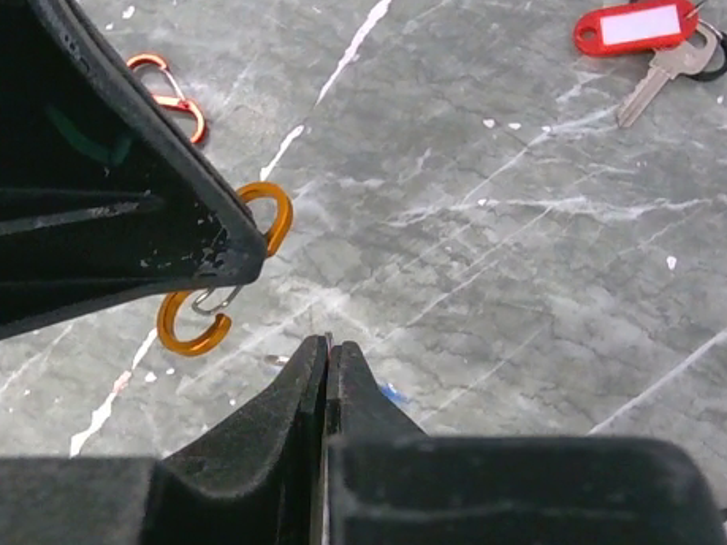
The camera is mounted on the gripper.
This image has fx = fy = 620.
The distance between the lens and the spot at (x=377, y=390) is 11.1 cm.
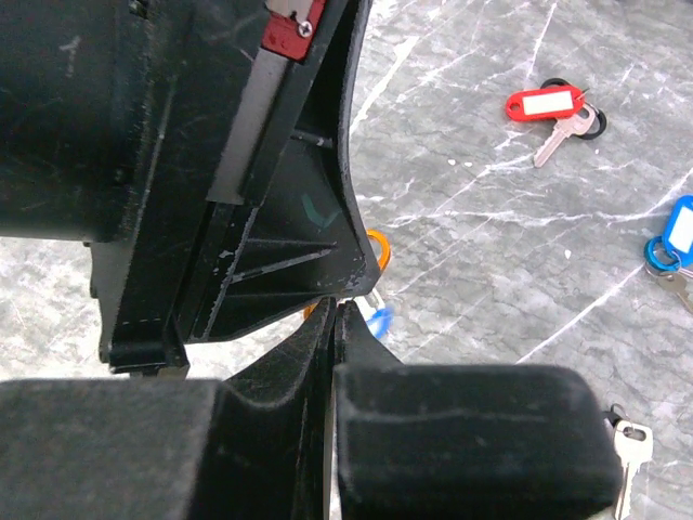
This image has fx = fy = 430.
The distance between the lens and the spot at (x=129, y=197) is 7.5 cm.
